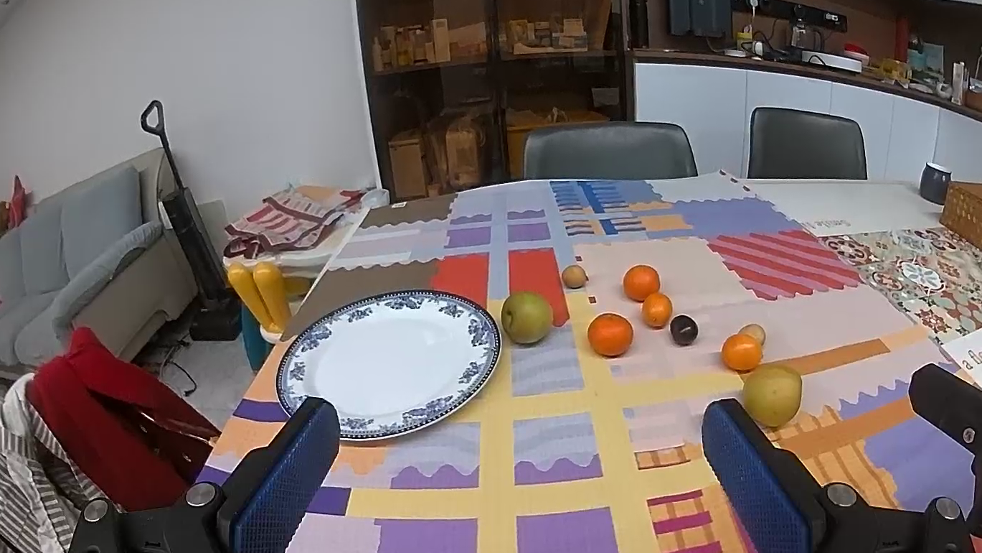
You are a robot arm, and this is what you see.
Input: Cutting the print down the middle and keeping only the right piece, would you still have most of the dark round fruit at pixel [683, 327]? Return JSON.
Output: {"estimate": "yes"}
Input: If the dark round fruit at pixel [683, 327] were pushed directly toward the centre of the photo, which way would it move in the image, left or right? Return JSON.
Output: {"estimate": "left"}
